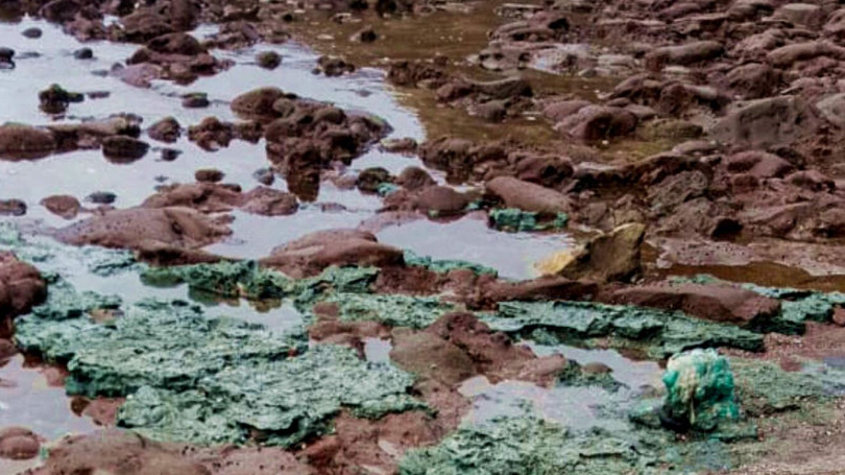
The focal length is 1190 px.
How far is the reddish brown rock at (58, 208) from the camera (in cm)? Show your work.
Edges: (42, 198), (78, 213)
Physical size ≈ 36.1 cm
Size in pixels = √((78 − 42)² + (213 − 198)²) = 39 px
Distance from the camera = focal length × physical size ÷ size in pixels = 1190 × 36.1 ÷ 39 = 1101.5 cm
